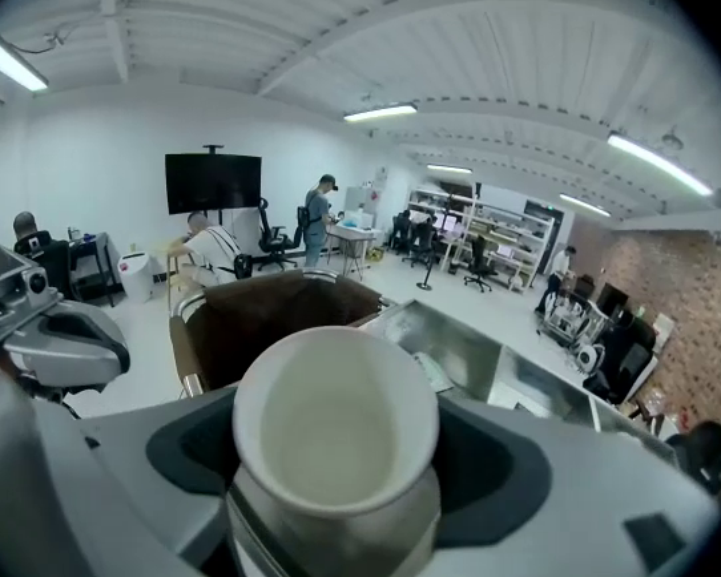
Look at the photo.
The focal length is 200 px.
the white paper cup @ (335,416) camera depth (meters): 0.09
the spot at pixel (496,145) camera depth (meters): 2.75
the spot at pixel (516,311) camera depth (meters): 3.11
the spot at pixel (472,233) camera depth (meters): 4.12
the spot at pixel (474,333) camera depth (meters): 0.37
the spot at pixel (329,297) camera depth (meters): 0.57
